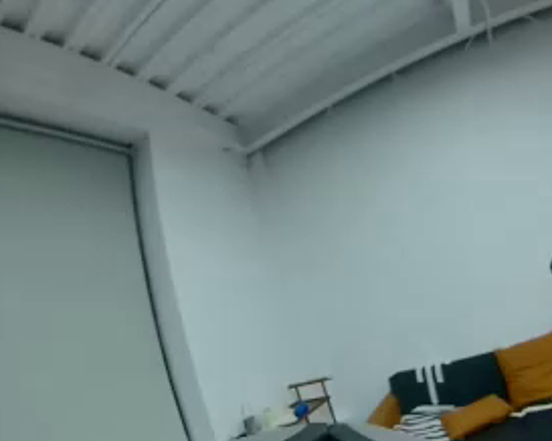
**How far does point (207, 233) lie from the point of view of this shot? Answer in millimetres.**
1993 millimetres

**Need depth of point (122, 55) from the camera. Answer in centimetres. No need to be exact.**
169 centimetres

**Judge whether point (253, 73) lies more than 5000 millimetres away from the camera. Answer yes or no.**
no

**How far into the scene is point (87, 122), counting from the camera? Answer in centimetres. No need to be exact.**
167 centimetres

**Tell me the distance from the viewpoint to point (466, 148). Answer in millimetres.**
1775 millimetres

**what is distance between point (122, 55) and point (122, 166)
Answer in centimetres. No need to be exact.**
67 centimetres

